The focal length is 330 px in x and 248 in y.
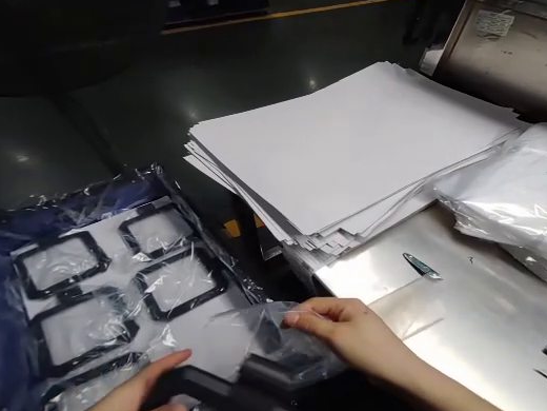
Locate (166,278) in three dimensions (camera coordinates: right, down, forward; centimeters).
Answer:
(-20.0, 18.1, 68.7)

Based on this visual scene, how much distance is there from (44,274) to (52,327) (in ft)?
0.416

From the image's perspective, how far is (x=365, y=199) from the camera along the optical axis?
44.3 cm

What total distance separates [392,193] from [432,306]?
189mm

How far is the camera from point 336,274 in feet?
1.395

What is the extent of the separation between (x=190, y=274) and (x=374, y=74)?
66.7 cm

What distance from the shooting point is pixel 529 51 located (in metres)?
0.495

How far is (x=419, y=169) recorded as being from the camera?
0.477 m

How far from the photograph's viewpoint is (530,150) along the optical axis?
448 mm

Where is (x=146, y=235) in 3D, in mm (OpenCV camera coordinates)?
(-263, 78, 749)

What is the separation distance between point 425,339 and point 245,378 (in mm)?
215

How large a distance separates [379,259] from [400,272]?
0.111 ft

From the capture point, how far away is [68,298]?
0.675 meters

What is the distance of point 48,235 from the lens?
2.507 ft

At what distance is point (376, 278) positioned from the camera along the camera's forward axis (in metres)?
0.413

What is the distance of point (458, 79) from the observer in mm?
647

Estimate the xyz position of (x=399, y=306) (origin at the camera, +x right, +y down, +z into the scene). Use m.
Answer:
(0.141, 0.145, 0.372)

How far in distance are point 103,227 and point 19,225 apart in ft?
0.468
